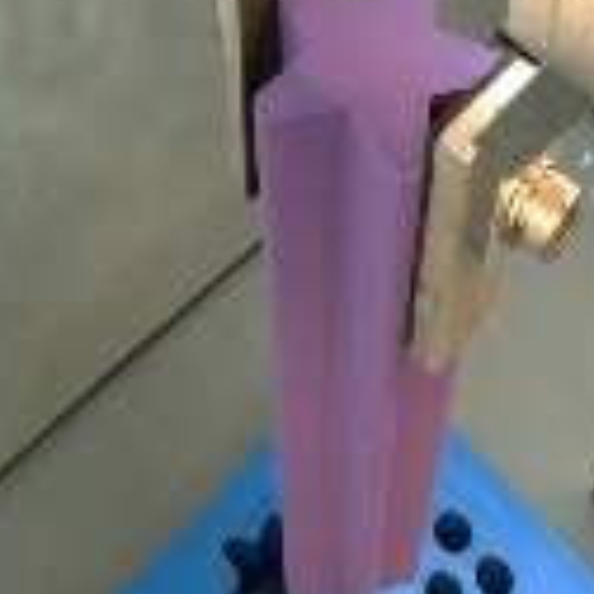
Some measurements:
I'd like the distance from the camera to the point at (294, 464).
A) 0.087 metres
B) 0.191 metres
B) 0.191 metres
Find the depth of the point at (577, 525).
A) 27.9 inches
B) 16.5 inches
B) 16.5 inches
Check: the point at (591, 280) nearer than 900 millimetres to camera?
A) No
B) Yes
B) Yes
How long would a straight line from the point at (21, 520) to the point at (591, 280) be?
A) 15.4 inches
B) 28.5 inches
A) 15.4 inches
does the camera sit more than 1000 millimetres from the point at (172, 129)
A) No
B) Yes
A) No
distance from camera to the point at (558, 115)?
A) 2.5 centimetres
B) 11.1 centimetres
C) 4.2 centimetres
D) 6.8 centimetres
B) 11.1 centimetres
